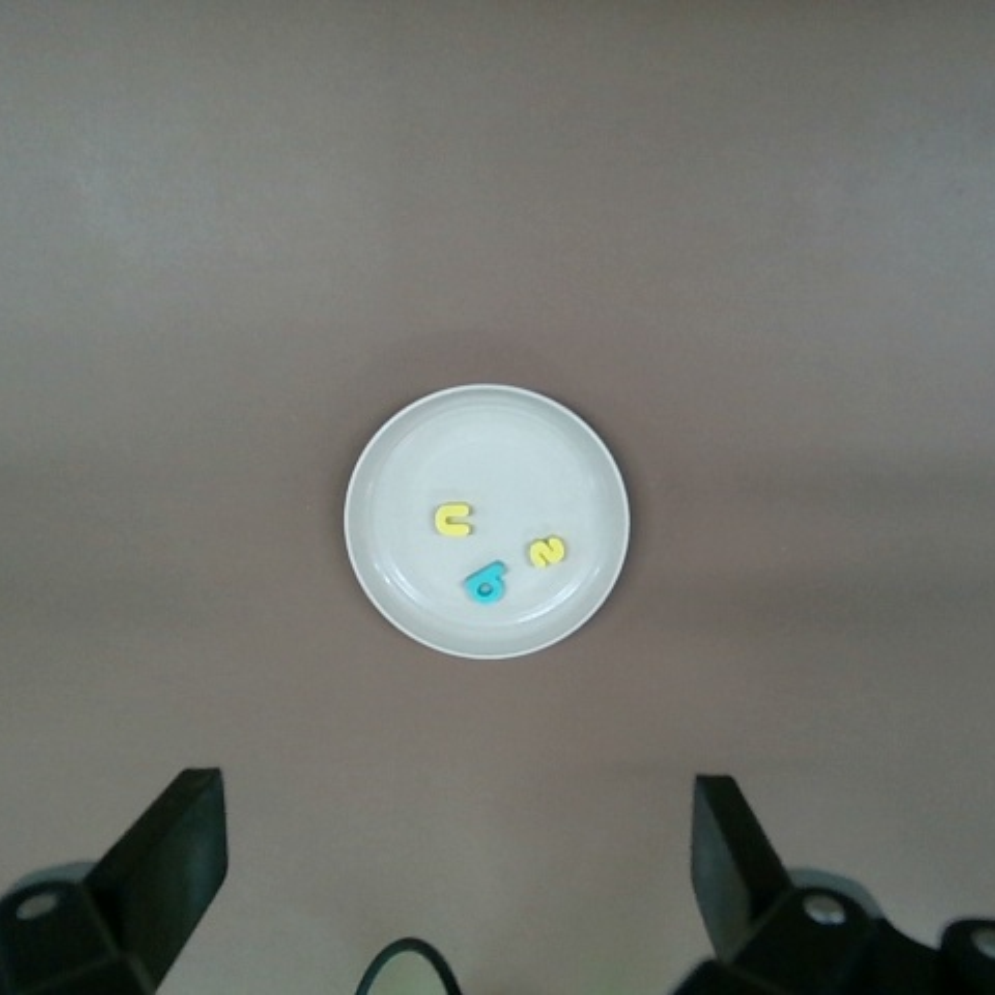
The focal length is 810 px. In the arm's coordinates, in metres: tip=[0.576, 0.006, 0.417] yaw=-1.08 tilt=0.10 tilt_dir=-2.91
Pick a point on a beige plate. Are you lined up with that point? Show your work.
Beige plate: at (475, 444)
Going straight down, the gripper lands at: (512, 463)
Error right in the image ≈ -0.025 m
Error up in the image ≈ 0.015 m
Image right, in the arm's axes = (cos(yaw), sin(yaw)) = (cos(-1.08), sin(-1.08)) = (0.471, -0.882)
Image up, in the arm's axes = (-sin(yaw), cos(yaw)) = (0.882, 0.471)
Move = error right × image right + error up × image up = -0.025 × (0.471, -0.882) + 0.015 × (0.882, 0.471) = (0.001, 0.029) m
Goal = tip + move = (0.576, 0.006) + (0.001, 0.029) = (0.577, 0.035) m
Length of the move = √(0.001² + 0.029²) = 0.029 m
Lined up (within 0.02 m)? 0.029 ≥ 0.02, so no
